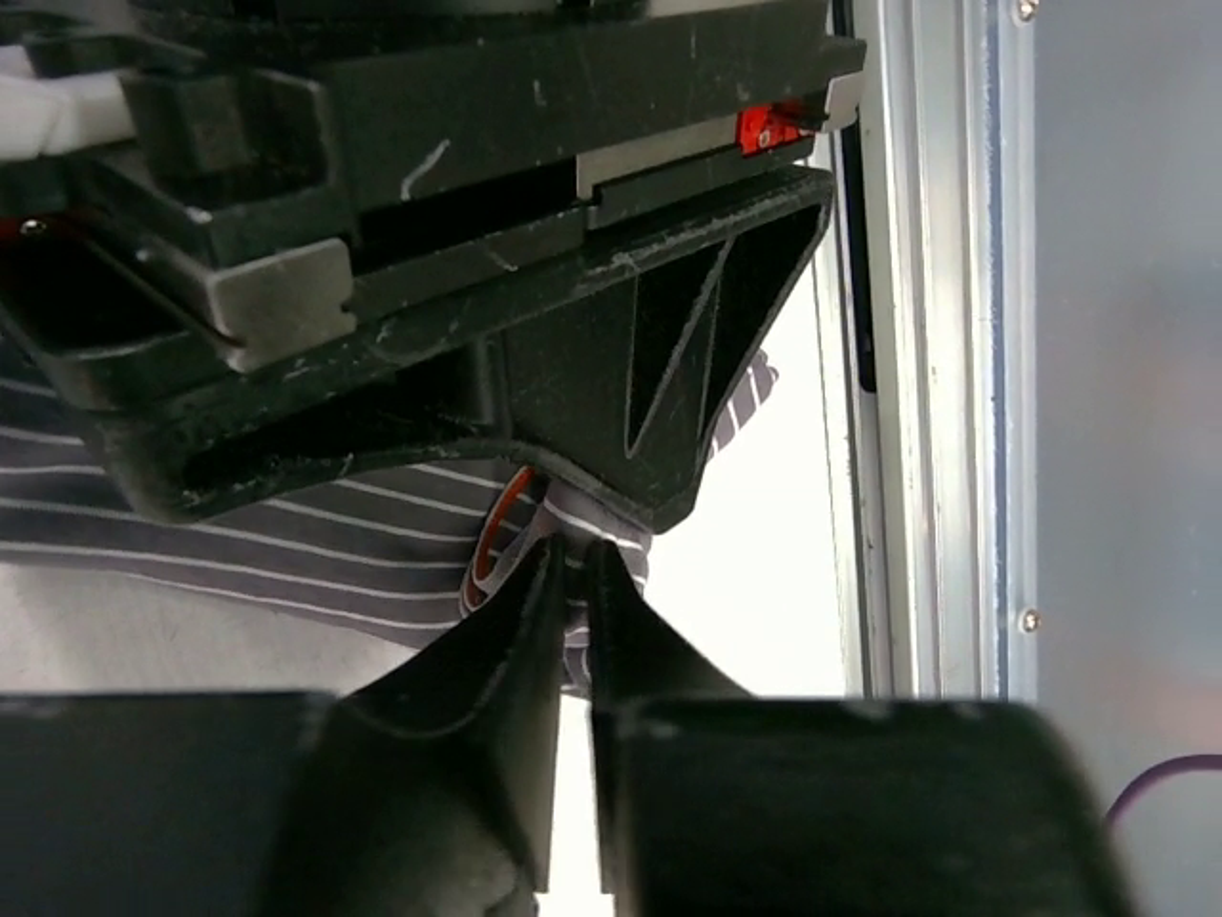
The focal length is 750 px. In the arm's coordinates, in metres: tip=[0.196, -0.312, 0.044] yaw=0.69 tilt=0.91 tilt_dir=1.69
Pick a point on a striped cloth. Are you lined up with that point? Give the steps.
Striped cloth: pixel (392, 553)
Going straight down, the gripper lands at: (510, 522)
Gap right in the image ≈ -0.031 m
Gap up in the image ≈ 0.000 m
Image right, in the arm's axes = (cos(yaw), sin(yaw)) = (cos(0.69), sin(0.69)) = (0.771, 0.637)
Image up, in the arm's axes = (-sin(yaw), cos(yaw)) = (-0.637, 0.771)
Move = gap right × image right + gap up × image up = -0.031 × (0.771, 0.637) + 0.000 × (-0.637, 0.771) = (-0.024, -0.020) m
New position = tip + move = (0.196, -0.312) + (-0.024, -0.020) = (0.172, -0.332) m
Length of the move = √((-0.024)² + (-0.020)²) = 0.031 m
Lined up (within 0.02 m)? 0.031 ≥ 0.02, so no
